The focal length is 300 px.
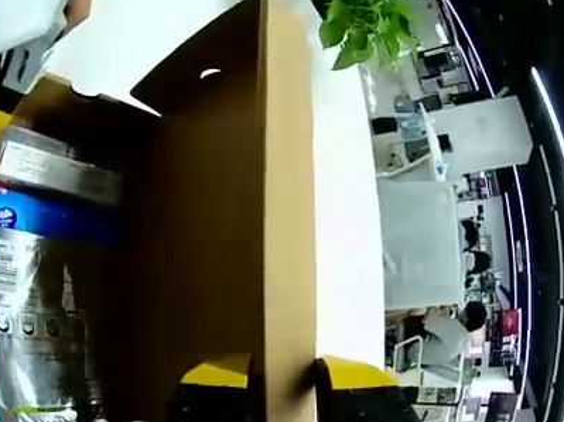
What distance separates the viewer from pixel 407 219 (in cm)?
102.0

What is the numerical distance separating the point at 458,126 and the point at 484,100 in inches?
29.27

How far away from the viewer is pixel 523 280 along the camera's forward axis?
384.4 centimetres

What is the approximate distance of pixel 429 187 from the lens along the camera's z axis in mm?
1022

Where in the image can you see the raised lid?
(219, 203)

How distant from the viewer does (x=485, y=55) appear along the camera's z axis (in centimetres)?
402.5

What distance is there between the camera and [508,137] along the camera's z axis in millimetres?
3934

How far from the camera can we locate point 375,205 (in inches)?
35.13

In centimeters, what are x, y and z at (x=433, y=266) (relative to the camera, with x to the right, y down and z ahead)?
(53.7, 19.0, 95.2)

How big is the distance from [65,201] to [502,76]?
601.3cm

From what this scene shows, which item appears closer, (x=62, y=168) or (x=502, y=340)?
(x=62, y=168)

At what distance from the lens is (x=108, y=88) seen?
0.290 m

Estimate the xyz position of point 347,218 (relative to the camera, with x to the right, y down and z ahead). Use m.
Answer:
(0.159, 0.017, 0.719)

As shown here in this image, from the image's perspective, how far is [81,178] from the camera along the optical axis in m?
0.210

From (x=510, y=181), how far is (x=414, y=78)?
2.629m

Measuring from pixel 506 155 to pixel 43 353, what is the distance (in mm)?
5622

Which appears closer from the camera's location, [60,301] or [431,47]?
[60,301]

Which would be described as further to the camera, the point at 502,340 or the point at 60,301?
the point at 502,340
